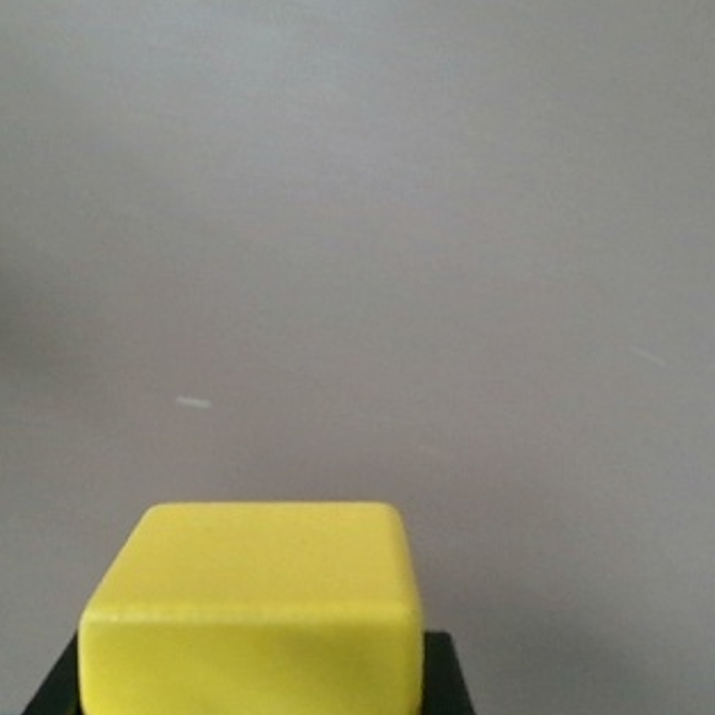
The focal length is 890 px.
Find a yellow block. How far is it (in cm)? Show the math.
Location: (254, 629)
Endpoints: (83, 702), (419, 702)
Size in the image = 419 - 83 = 336 px
Actual size ≈ 4.8 cm
Depth = focal length · actual size / size in the image = 890 · 4.8 / 336 = 12.7 cm
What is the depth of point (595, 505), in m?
0.369
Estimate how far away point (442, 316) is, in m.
0.367
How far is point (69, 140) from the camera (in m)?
0.377
